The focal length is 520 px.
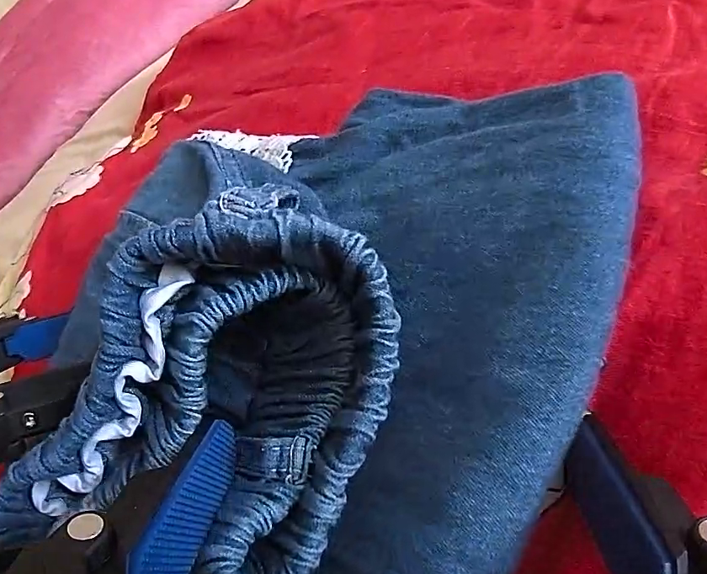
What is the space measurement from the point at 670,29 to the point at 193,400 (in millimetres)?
218

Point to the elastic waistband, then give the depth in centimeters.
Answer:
(295,364), 11.0 centimeters

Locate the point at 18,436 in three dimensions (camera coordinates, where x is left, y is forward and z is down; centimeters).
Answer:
(10.2, 12.8, 4.4)

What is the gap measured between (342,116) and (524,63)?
0.282 feet

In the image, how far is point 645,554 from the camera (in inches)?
2.52

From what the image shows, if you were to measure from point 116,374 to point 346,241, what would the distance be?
0.190ft

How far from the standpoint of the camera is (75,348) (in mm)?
182

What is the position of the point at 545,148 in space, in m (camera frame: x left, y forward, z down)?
(-0.046, 0.117, -0.034)

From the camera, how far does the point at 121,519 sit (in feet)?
0.247

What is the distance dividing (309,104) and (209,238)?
172 mm

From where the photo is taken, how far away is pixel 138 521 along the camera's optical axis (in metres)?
0.075

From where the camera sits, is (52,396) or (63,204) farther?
(63,204)

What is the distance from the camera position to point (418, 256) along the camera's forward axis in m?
0.118

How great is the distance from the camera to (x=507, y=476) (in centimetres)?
8.8

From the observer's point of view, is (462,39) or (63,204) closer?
(462,39)

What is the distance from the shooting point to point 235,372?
0.378 ft

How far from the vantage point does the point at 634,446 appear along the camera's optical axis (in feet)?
0.295

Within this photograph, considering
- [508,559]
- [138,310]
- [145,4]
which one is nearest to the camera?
[508,559]
